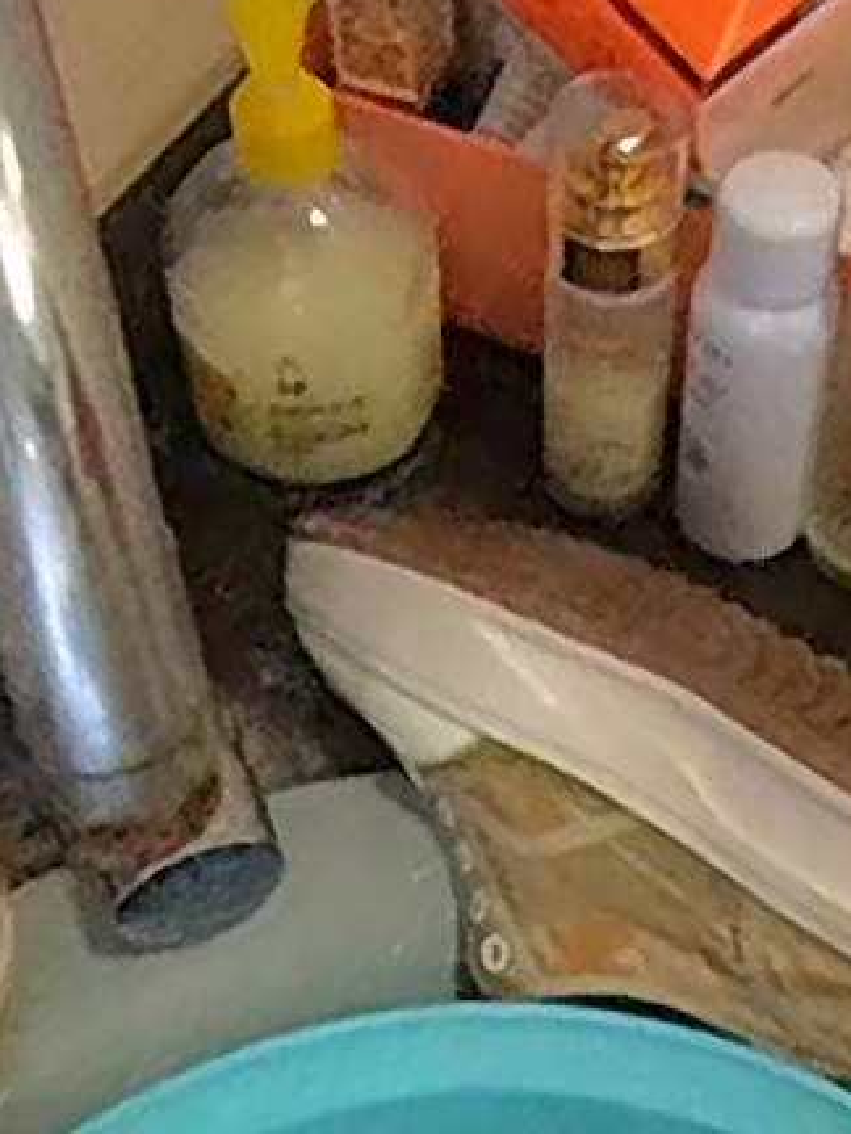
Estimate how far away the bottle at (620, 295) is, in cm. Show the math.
Edge pixels: (609, 70), (609, 519)
True size ≈ 13.6 cm
Apparent size = 519 - 70 = 449 px
Focal length ≈ 1750 px
Depth = focal length · true size / apparent size = 1750 · 13.6 / 449 = 53.0 cm
